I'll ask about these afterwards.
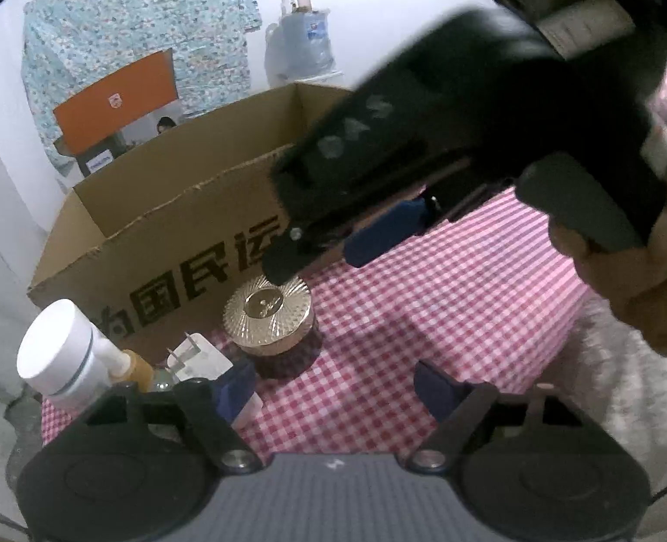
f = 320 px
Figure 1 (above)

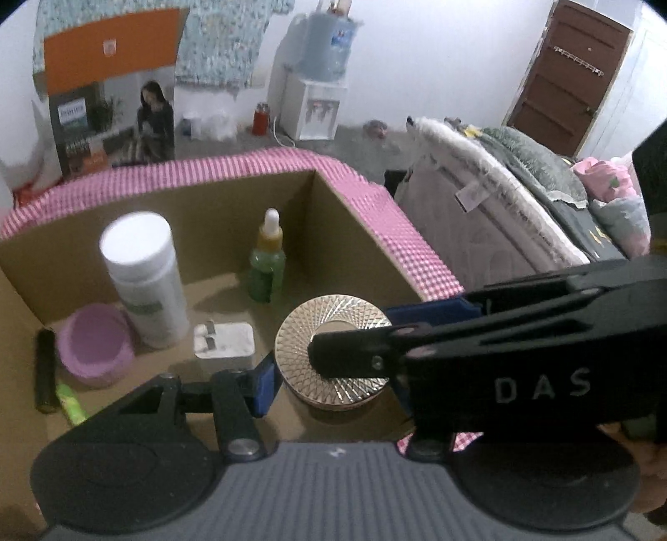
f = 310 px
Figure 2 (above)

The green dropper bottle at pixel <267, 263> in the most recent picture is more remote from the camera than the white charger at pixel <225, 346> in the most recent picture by 2in.
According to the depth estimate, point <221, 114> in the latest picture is 58in from the camera.
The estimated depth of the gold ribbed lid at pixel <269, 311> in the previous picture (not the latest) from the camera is 8in.
